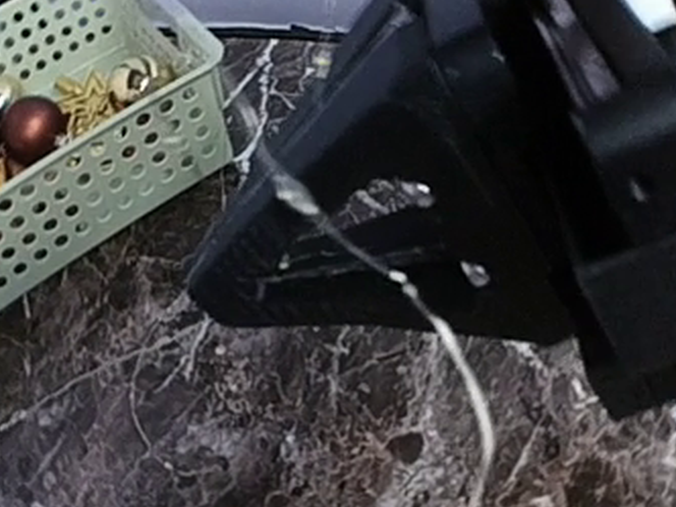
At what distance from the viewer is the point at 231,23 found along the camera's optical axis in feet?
2.013

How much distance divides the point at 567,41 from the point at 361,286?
6.9cm

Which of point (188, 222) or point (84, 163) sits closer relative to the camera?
point (84, 163)

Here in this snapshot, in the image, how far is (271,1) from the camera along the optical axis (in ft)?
1.920

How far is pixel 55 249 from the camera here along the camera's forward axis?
392mm

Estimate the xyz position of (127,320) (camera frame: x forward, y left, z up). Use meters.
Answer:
(0.381, 0.119, -0.036)

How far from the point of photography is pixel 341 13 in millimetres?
579

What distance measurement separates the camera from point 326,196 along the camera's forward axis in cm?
12.0

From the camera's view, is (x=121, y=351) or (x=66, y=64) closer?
(x=121, y=351)

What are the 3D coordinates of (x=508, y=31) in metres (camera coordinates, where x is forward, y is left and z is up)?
(0.102, -0.026, 0.035)

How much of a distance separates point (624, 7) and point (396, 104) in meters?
0.035

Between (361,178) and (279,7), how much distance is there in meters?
0.520

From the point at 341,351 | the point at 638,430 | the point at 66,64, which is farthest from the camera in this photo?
the point at 66,64

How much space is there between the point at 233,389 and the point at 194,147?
5.91 inches

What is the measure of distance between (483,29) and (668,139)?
1.33 inches

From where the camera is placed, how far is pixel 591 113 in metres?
0.076

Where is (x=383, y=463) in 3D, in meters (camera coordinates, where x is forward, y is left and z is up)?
(0.311, -0.020, -0.096)

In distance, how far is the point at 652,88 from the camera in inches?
2.86

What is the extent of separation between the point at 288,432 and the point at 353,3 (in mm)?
383

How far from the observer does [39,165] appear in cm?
34.5

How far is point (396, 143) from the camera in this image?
0.347 ft

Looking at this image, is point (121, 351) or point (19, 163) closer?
point (121, 351)

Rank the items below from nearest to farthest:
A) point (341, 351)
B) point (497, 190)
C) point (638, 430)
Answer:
point (497, 190)
point (638, 430)
point (341, 351)
